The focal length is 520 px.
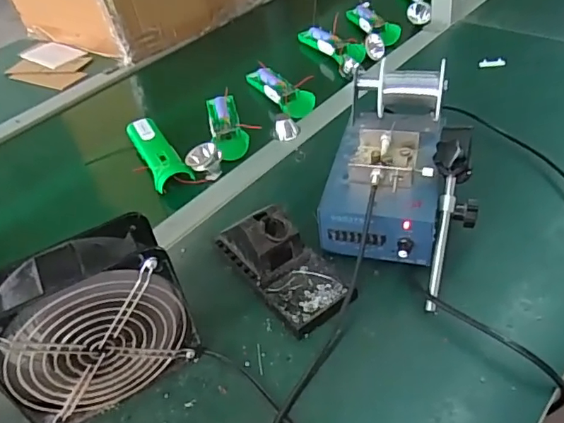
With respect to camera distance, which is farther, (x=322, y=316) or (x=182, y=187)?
(x=182, y=187)

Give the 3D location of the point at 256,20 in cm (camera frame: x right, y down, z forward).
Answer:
(-5.2, -38.4, 103.8)

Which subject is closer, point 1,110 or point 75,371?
point 75,371

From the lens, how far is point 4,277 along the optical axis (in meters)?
0.39

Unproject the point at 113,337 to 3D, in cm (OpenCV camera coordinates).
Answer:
(-13.2, 9.9, 40.6)

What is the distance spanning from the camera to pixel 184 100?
100.5 centimetres

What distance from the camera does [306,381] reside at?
0.45 meters

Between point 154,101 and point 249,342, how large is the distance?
24.57 inches

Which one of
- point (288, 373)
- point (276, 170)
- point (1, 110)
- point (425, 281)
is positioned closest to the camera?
point (288, 373)

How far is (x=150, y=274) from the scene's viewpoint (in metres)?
0.39

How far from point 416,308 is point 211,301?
204 millimetres

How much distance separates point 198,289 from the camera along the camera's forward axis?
546mm

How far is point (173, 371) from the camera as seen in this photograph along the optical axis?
1.550 ft

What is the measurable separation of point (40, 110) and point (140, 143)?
246 millimetres

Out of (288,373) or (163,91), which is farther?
(163,91)

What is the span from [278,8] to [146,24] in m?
0.30

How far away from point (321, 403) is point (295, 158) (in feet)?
1.07

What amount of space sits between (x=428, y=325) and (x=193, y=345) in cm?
21.7

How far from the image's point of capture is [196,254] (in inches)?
22.83

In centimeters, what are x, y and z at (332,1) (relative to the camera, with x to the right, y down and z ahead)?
(12.6, -52.4, 129.4)

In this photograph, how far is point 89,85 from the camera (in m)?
0.89

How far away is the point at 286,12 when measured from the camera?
42.43 inches

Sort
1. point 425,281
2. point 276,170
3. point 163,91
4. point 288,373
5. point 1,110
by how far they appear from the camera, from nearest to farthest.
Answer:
point 288,373 < point 425,281 < point 276,170 < point 163,91 < point 1,110
